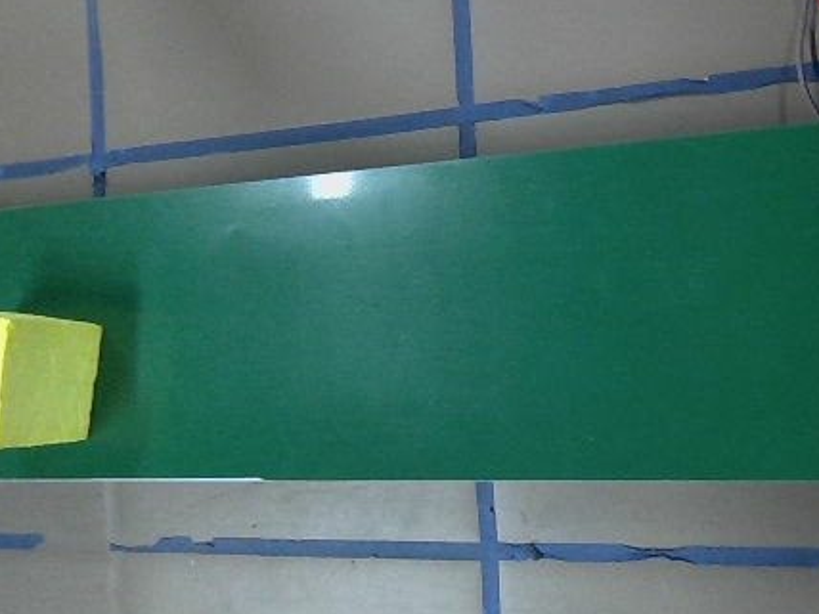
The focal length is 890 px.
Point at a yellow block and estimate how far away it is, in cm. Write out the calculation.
Location: (8, 377)
Opposite edges: (3, 449), (14, 313)
Size in the image = √((14 − 3)² + (449 − 313)²) = 136 px
Physical size ≈ 6.5 cm
Distance = focal length × physical size / size in the image = 890 × 6.5 / 136 = 42.5 cm
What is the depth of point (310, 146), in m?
0.51
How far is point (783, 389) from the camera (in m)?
0.38
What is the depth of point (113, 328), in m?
0.46
